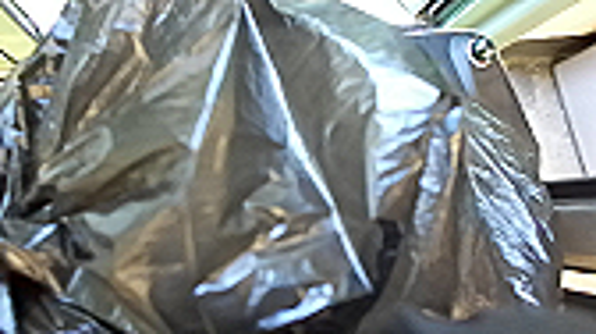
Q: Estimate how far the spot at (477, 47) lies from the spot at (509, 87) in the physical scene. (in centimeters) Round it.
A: 9 cm
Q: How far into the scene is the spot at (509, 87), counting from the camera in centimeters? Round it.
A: 55 cm
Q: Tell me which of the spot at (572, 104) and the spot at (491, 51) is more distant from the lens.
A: The spot at (572, 104)
